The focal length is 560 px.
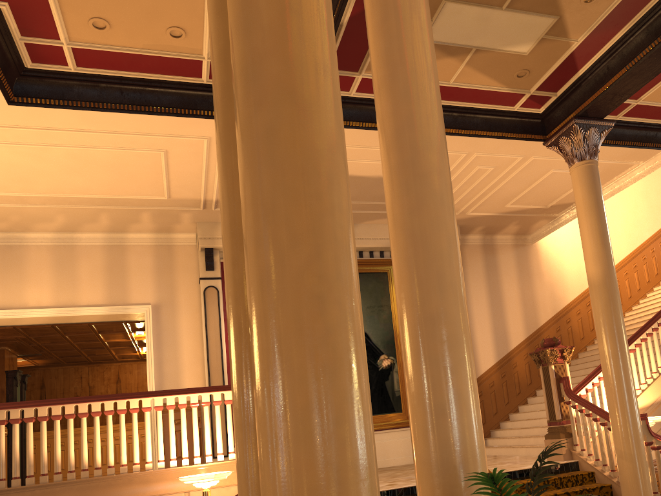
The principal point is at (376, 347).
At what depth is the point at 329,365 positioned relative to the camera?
158 cm

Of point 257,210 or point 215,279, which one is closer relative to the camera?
point 257,210

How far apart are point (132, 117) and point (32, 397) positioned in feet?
33.0

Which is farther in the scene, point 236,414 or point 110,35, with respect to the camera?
point 110,35

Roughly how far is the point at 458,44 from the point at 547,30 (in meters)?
0.93

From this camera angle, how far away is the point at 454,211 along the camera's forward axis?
283cm

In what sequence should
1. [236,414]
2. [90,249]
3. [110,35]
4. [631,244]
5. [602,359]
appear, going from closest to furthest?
[236,414], [110,35], [602,359], [90,249], [631,244]

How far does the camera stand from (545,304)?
12.9 m

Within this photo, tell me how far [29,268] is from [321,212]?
32.8 feet

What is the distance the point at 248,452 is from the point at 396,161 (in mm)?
1568

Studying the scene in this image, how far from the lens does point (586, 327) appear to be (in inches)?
518

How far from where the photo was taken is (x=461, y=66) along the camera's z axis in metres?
6.35

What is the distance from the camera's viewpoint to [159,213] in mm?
9576

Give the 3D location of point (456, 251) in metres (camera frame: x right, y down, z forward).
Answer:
(0.39, -0.47, 2.76)

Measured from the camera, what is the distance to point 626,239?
46.0 feet

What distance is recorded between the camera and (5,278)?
957cm

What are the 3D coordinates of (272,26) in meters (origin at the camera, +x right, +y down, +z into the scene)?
(-0.33, -0.98, 1.71)

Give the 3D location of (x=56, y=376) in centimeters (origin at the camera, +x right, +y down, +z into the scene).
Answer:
(-813, 72, 1436)

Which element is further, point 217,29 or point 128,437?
point 128,437

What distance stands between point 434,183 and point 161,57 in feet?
14.3

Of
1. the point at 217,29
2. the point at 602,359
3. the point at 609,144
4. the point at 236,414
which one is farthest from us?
the point at 609,144

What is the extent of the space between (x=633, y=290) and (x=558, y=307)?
7.45 ft

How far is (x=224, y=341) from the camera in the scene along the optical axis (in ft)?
33.8
